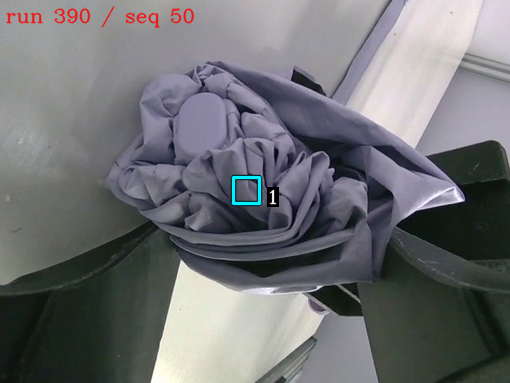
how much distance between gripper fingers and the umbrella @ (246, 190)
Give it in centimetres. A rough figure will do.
~6 cm

